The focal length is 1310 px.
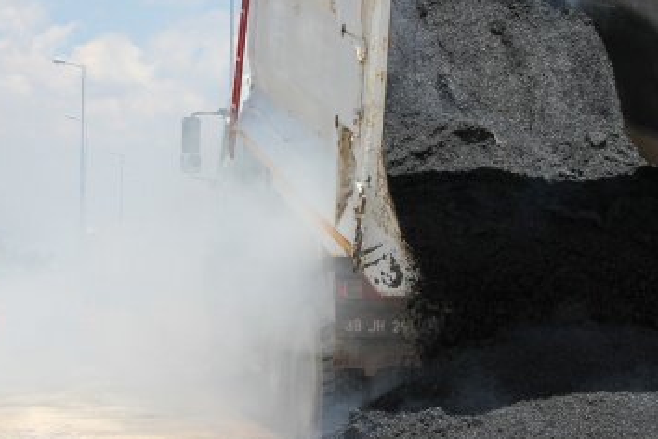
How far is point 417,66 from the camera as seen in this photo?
757 centimetres

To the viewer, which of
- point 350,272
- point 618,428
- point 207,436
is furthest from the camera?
point 207,436

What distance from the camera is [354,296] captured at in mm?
7156

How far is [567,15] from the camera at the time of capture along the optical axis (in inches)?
324

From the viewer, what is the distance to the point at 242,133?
10.4 meters

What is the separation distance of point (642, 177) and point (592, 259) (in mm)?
739

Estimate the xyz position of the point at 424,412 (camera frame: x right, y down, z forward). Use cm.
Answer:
(46, 91, 627)

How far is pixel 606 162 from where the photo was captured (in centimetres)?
759

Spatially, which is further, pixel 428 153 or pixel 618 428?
pixel 428 153

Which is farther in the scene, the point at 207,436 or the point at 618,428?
the point at 207,436

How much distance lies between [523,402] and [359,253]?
1121mm

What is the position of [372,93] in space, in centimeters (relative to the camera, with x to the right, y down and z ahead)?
(22, -62, 646)

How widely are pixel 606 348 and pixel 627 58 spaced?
228 centimetres

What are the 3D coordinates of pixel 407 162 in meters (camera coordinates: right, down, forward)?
(0.43, -0.31, 7.08)

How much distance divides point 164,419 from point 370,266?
3.94 meters

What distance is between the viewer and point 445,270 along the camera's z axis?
6.90 meters

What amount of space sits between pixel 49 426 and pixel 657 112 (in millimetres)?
4878

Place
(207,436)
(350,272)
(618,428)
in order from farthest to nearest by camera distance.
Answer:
(207,436), (350,272), (618,428)

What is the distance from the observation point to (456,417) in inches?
243

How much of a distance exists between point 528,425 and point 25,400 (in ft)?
21.9

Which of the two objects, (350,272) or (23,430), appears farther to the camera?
(23,430)

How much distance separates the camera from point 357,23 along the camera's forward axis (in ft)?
21.6

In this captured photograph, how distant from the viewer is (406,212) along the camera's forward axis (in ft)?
22.6
